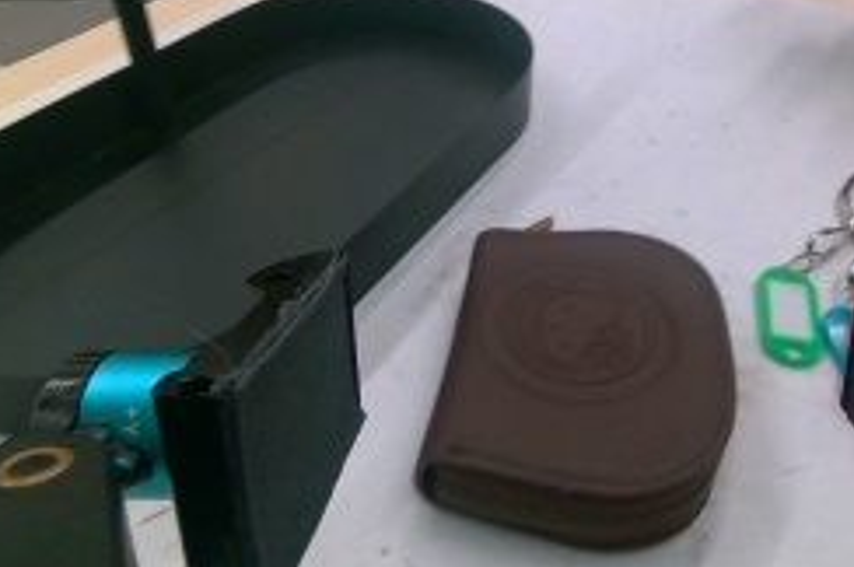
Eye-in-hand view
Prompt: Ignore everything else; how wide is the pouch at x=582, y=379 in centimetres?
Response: I'd say 8.2 cm.

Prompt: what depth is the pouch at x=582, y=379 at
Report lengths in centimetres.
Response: 21.9 cm, roughly.

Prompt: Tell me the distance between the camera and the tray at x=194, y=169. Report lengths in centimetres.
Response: 32.9 cm from the camera.

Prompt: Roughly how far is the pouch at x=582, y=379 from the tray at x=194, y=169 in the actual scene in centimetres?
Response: My estimate is 21.0 cm.

